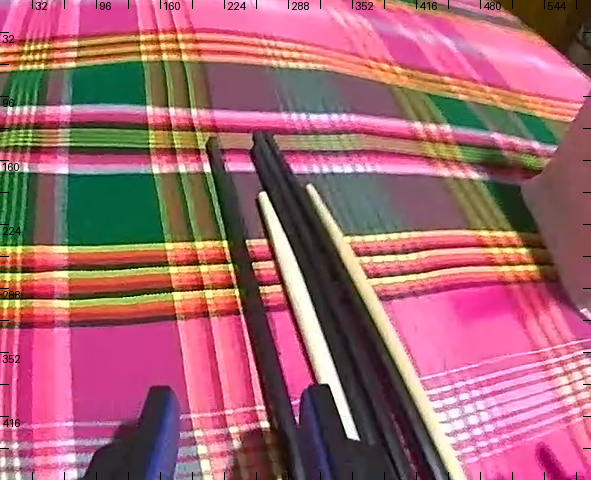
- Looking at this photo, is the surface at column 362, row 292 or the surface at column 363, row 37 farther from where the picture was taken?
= surface at column 363, row 37
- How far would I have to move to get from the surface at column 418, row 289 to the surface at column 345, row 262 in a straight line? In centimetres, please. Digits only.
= 3.1
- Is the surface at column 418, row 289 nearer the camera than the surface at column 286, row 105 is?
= Yes.
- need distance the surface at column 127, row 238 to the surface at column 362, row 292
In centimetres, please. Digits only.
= 8.4
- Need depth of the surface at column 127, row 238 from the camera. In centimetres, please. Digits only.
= 17.2
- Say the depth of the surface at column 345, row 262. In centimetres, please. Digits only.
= 19.0
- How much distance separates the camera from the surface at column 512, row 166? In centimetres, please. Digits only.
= 28.5
